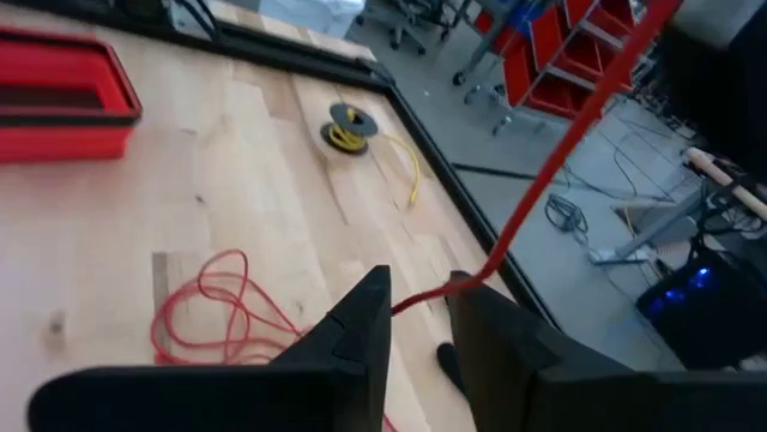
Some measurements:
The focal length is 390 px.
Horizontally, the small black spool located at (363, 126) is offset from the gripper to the left.
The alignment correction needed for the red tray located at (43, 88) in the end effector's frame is 30.9 cm left and 4.4 cm up.
